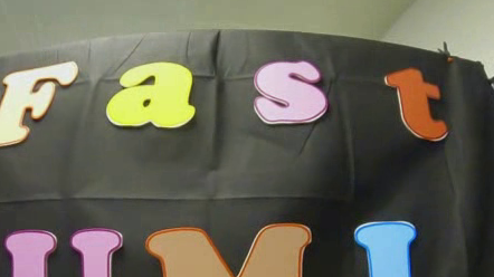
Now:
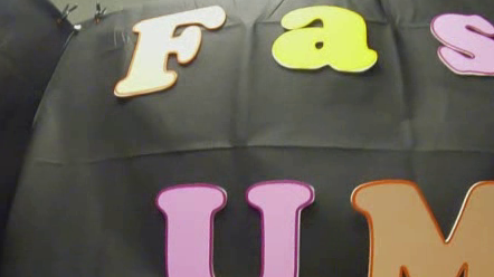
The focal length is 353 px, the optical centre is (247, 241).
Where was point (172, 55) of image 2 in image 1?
[28, 110]
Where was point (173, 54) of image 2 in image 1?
[29, 109]
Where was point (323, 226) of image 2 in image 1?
[134, 266]
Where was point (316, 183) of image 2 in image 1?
[125, 231]
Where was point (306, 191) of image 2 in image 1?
[116, 238]
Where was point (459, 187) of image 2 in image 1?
[251, 230]
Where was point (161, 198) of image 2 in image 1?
[8, 241]
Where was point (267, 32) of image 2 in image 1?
[107, 90]
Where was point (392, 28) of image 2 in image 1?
[218, 81]
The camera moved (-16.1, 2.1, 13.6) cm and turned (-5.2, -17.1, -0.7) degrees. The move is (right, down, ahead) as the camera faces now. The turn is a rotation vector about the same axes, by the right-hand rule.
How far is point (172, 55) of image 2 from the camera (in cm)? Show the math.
In image 1: (28, 110)
Lens distortion: too large to triangulate
Depth ≈ 72.7 cm
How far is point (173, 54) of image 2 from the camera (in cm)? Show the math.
In image 1: (29, 109)
Lens distortion: too large to triangulate
Depth ≈ 72.6 cm
